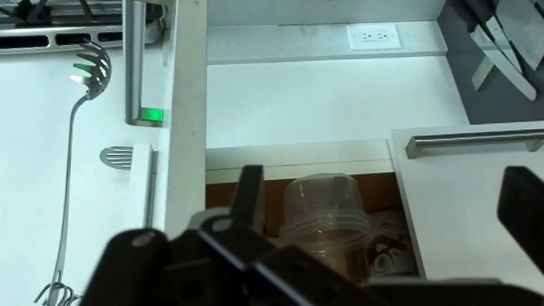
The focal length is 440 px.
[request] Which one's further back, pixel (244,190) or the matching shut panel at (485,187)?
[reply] The matching shut panel at (485,187)
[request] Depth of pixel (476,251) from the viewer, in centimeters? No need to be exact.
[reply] ~49 centimeters
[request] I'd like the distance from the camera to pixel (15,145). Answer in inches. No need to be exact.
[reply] ~37 inches
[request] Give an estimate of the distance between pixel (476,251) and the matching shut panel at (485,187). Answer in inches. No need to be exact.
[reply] ~3 inches
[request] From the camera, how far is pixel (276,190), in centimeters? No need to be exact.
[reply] ~57 centimeters
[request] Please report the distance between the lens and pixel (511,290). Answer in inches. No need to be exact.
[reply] ~4 inches
